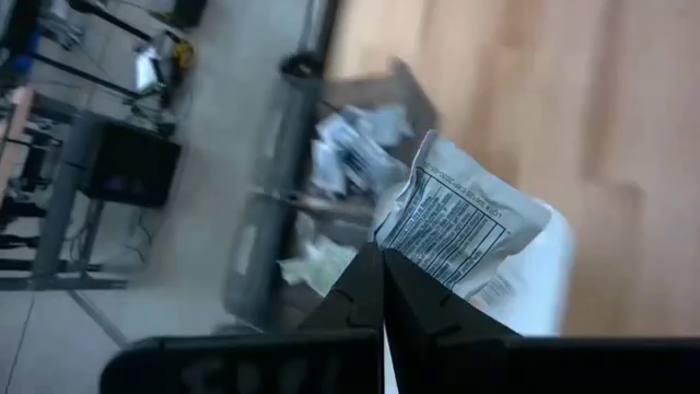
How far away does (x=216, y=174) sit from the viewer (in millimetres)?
2287

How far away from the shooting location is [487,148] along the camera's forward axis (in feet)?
1.109

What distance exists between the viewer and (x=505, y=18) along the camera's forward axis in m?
0.351

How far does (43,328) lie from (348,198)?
4548 millimetres

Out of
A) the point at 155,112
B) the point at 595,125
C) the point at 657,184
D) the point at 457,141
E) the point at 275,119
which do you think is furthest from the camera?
the point at 155,112

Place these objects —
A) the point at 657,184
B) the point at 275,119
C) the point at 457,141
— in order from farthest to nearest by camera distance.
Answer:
the point at 275,119 → the point at 457,141 → the point at 657,184

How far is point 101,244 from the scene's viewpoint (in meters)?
3.066

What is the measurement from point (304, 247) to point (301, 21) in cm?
200.0

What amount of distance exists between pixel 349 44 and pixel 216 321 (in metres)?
1.883

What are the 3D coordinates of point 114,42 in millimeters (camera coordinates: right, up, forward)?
(-2469, 1636, 3624)

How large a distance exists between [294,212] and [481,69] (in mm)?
276

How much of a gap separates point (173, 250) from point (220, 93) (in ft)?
3.704

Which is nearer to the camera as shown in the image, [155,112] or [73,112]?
[73,112]

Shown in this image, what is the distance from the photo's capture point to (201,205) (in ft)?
7.592

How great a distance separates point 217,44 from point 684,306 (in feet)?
9.862

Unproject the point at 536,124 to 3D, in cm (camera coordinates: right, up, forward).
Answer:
(16.4, 6.8, 31.4)

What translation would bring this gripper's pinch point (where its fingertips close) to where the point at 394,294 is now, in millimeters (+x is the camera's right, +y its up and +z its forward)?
(0, -3, -26)

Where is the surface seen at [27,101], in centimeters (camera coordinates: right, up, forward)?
(-201.1, 61.3, 217.0)

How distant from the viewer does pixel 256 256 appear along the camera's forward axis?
0.437 metres

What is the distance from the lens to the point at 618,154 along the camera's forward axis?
0.895ft

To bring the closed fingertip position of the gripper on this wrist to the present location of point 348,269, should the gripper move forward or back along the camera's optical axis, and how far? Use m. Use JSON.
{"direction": "back", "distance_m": 0.021}

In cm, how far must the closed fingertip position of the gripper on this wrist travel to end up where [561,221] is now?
23.5

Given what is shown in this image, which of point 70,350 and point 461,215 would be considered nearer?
point 461,215

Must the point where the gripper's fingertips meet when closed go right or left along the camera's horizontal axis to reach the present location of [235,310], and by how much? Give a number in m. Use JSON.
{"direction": "left", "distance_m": 0.146}

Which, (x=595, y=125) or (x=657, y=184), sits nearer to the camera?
(x=657, y=184)

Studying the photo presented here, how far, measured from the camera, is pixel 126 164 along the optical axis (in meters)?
2.282

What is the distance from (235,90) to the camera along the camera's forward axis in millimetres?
2369
